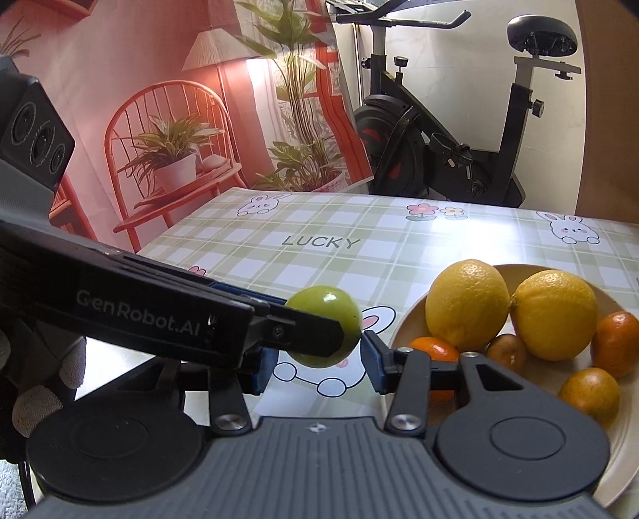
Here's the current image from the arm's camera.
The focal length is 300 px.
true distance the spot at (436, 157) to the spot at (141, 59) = 1.02 m
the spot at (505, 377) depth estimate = 0.07 m
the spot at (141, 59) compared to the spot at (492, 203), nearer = the spot at (141, 59)
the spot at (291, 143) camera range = 1.01 m
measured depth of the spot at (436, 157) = 0.98 m
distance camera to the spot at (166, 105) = 0.67 m
